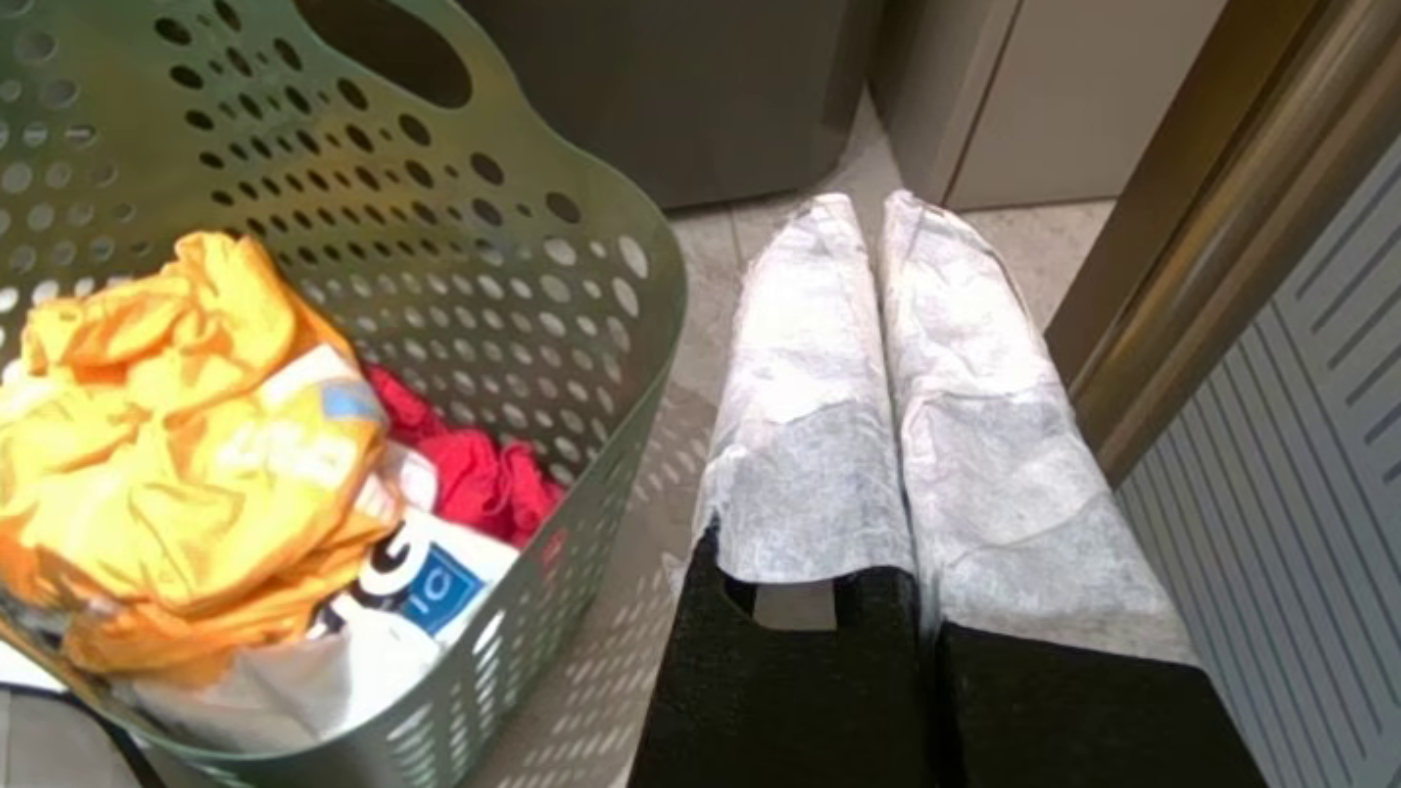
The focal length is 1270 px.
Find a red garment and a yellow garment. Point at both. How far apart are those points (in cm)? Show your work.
Red garment: at (496, 489), depth ≈ 67.6 cm
Yellow garment: at (157, 473), depth ≈ 63.3 cm
Gap in the image plane ≈ 16.1 cm
Depth gap = 67.6 - 63.3 = 4.3 cm
Total distance = sqrt(gap in the image plane^2 + depth gap^2) = sqrt(16.1^2 + 4.3^2) = 16.7 cm
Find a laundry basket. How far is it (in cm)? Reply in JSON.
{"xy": [79, 97], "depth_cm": 64.6}
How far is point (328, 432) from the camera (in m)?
0.65
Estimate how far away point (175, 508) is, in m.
0.62
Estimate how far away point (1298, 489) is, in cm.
36.0
